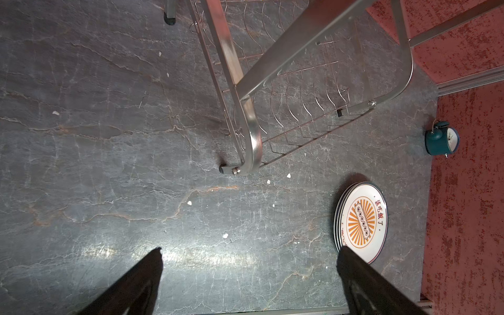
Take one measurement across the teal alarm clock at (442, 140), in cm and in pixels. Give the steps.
Real size ≈ 10.1 cm
Edge pixels: (442, 121), (442, 154)
Size in the image = 154 - 121 = 33 px
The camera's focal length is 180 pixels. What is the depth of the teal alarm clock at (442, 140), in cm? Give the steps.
Distance = focal length · real size / size in the image = 180 · 10.1 / 33 = 55.1 cm
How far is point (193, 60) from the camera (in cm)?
28.1
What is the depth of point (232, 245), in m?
0.298
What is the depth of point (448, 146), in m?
0.554
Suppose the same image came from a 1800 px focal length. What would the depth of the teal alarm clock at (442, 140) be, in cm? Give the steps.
Distance = focal length · real size / size in the image = 1800 · 10.1 / 33 = 550.9 cm
